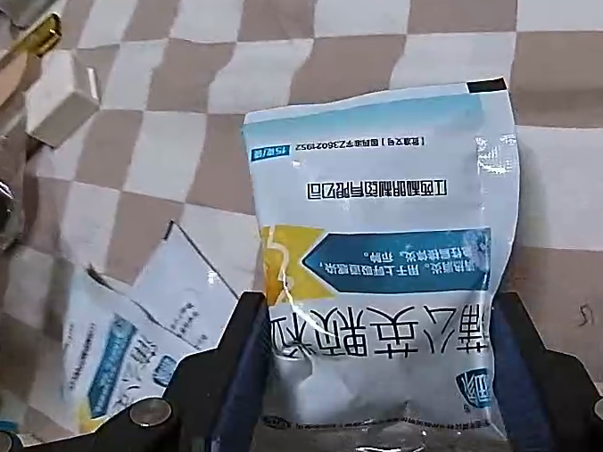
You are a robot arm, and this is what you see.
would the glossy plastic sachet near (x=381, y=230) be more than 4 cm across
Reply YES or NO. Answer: YES
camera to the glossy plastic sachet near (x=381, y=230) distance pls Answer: Close to 113 mm.
